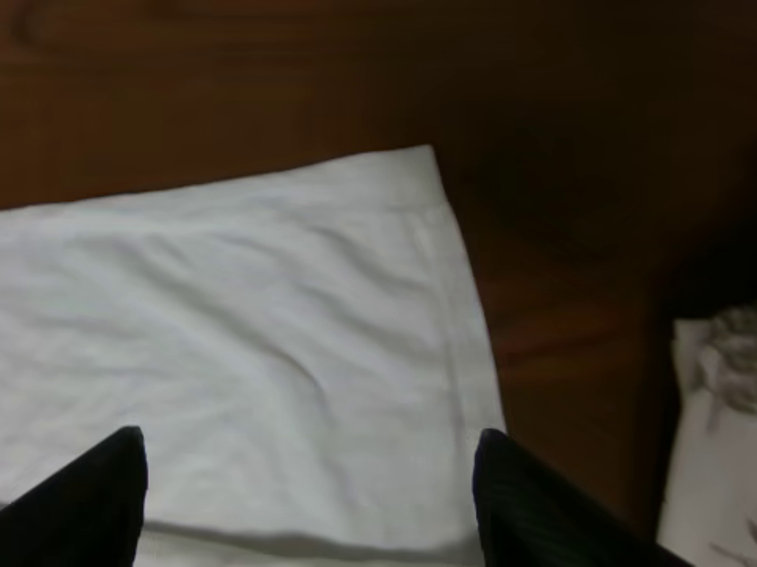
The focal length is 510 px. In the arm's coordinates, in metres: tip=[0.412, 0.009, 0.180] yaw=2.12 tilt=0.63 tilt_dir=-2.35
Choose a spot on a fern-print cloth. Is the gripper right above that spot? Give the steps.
Fern-print cloth: pixel (740, 514)
Going straight down, the gripper lands at: (369, 407)
Gap right in the picture ≈ 0.147 m
Gap up in the picture ≈ -0.035 m
Picture right, in the arm's axes = (cos(yaw), sin(yaw)) = (cos(2.12), sin(2.12)) = (-0.522, 0.853)
Picture up, in the arm's axes = (-sin(yaw), cos(yaw)) = (-0.853, -0.522)
Move = gap right × picture right + gap up × picture up = 0.147 × (-0.522, 0.853) + (-0.035) × (-0.853, -0.522) = (-0.047, 0.144) m
Target = tip + move = (0.412, 0.009) + (-0.047, 0.144) = (0.365, 0.153) m
Distance to move = √((-0.047)² + 0.144²) = 0.151 m
Lined up (within 0.02 m)? 0.151 ≥ 0.02, so no
